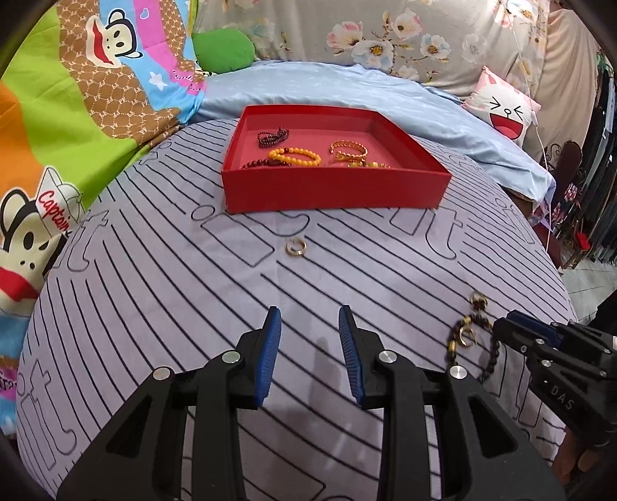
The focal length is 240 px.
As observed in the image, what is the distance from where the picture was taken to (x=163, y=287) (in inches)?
6.48

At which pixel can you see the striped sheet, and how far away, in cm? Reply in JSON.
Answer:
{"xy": [154, 308], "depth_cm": 15.1}

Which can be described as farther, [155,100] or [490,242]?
[155,100]

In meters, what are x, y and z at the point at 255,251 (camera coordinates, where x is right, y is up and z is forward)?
(-0.045, -0.001, 0.197)

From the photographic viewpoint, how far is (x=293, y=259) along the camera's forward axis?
0.195 m

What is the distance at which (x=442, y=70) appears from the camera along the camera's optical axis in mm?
853

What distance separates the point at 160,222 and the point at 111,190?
0.143m

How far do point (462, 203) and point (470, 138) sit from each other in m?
0.380

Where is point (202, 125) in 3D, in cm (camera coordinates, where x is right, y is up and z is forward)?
(-21.6, 25.3, 39.9)

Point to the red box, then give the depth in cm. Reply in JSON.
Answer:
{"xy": [332, 189], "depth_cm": 21.9}

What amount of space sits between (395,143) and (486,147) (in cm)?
40.5

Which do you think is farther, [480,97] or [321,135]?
[480,97]

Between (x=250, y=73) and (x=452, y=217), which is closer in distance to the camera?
(x=452, y=217)

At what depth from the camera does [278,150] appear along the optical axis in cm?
30.9

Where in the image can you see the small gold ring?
(296,247)

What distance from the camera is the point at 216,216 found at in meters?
0.223

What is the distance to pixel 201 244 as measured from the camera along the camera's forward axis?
0.198 m

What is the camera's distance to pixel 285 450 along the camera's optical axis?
0.328ft

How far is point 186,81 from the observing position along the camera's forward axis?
45.6 cm

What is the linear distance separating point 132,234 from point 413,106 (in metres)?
0.731
